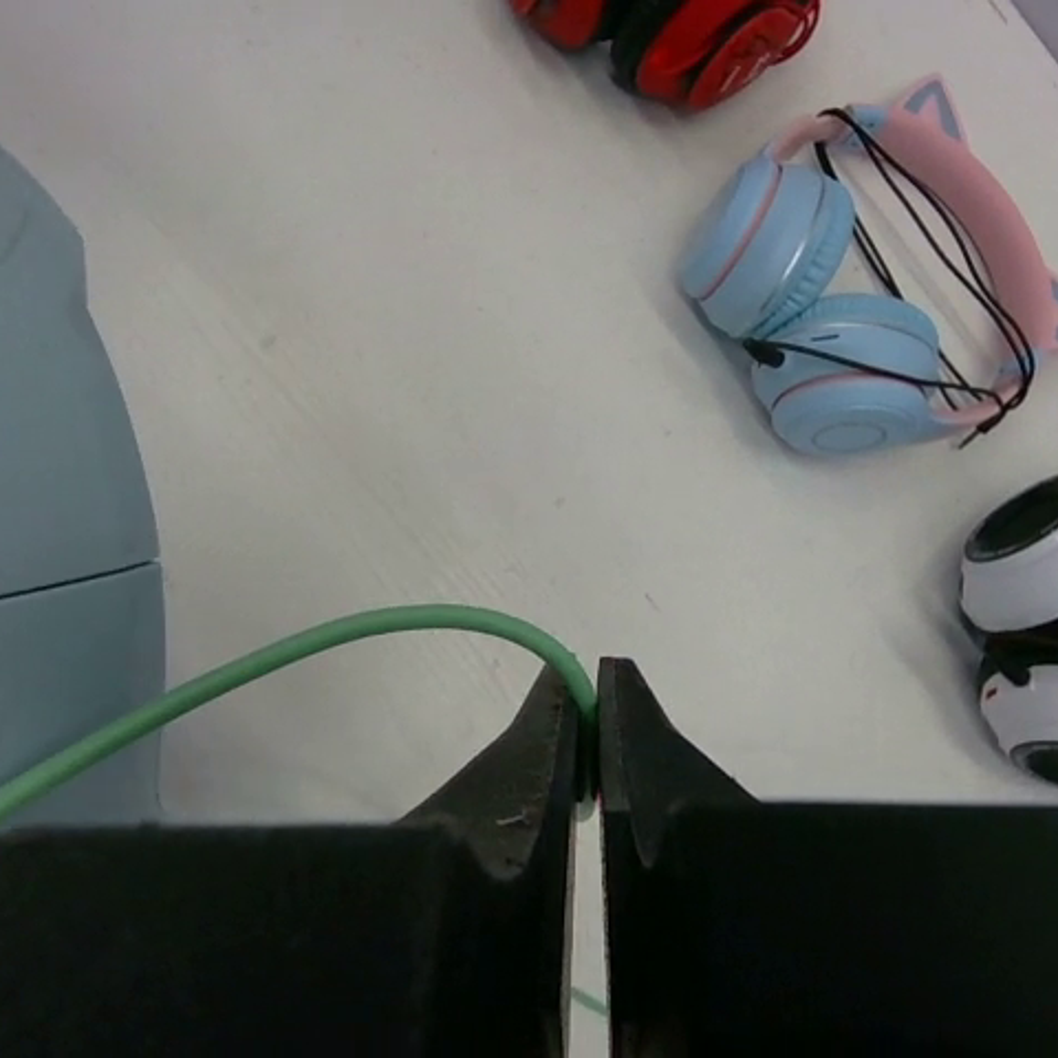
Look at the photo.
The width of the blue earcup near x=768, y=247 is seventy-eight millimetres.
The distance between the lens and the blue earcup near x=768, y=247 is three hundred sixty-six millimetres.
